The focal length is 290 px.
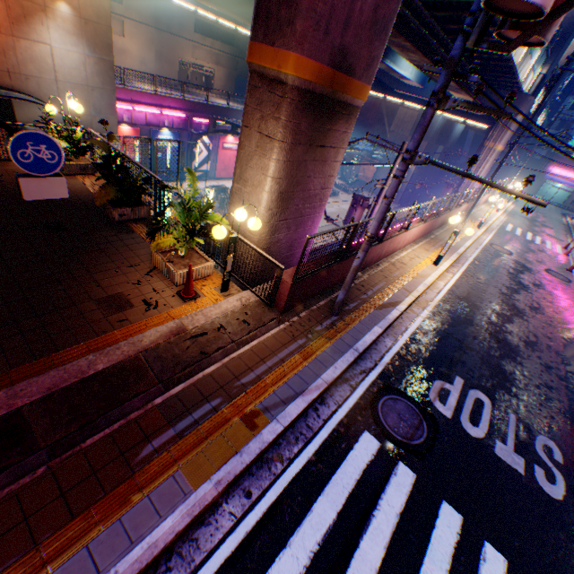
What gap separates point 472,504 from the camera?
4.90 meters

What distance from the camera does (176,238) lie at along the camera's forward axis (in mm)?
6672

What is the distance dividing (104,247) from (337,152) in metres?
6.66

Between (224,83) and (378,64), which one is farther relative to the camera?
(224,83)

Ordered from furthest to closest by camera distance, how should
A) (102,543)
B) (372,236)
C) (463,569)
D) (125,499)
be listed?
(372,236) → (463,569) → (125,499) → (102,543)

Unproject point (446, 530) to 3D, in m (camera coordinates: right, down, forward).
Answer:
(2.48, 3.79, 4.47)

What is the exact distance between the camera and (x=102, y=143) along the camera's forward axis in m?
7.65

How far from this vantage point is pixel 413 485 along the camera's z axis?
489 cm

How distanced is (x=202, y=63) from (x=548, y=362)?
179ft

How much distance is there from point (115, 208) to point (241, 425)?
6.88m

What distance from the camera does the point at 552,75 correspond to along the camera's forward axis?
14.9 metres

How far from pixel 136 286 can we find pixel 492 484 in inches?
320

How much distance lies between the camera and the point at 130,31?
35.8 m

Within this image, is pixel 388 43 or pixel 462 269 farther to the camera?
pixel 388 43

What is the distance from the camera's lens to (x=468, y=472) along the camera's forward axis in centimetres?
536

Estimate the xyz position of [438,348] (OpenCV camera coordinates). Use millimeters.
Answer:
(4307, 1751, 8180)

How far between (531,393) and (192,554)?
8760mm

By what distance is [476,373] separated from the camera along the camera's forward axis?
25.4ft

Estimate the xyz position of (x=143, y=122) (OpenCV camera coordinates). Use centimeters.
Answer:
(-1174, -1350, 2355)

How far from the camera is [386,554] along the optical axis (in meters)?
4.03

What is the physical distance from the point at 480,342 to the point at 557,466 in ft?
12.0

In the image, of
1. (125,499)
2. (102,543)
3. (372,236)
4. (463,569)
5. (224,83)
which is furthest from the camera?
(224,83)
